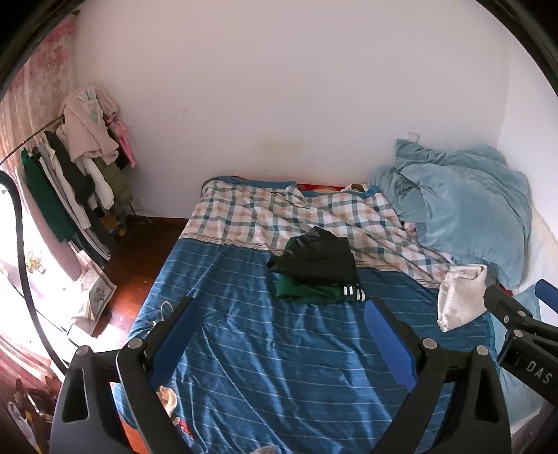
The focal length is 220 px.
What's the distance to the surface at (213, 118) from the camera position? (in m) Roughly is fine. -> 1.14 m, roughly.
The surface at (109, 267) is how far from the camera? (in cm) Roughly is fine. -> 143 cm from the camera.
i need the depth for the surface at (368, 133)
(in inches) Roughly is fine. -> That's 42 in.
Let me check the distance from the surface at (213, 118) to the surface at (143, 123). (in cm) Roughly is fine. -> Estimated: 60 cm.
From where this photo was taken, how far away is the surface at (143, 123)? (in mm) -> That's 1162 mm.
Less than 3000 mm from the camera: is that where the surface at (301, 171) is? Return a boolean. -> True
